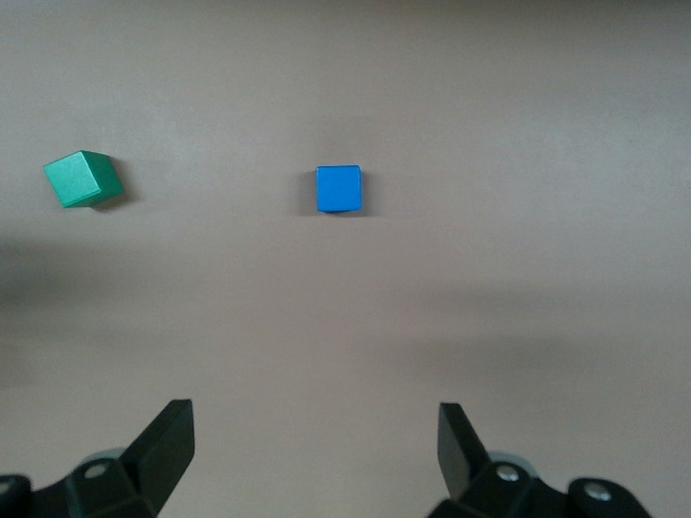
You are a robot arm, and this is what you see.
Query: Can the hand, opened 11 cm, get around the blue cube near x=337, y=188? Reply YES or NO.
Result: YES.
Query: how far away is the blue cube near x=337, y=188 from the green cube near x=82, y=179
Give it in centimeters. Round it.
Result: 28 cm.
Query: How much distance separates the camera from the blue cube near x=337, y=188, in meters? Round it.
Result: 0.47 m.
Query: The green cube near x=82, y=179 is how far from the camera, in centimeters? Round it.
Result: 46 cm.
